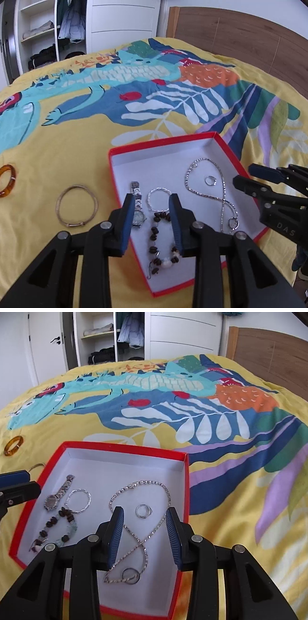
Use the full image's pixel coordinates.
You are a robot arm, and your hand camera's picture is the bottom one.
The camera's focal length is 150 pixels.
What distance separates the point at (221, 481) from the point at (87, 555)?
Options: 20.8 cm | 32.5 cm | 50.9 cm | 79.7 cm
20.8 cm
Say whether the point at (256, 492) is located less than 26 cm from the camera that shot this.
Options: No | Yes
Yes
How far off is the point at (193, 565) from whoever took this picture?
Options: 0.7 cm | 1.4 cm | 3.0 cm | 6.4 cm
6.4 cm
Any idea how far the point at (193, 565) is from the point at (256, 492)?
Options: 18.2 cm | 9.7 cm
18.2 cm
depth of the point at (228, 364)
Options: 15.9 cm | 58.6 cm | 30.5 cm
58.6 cm
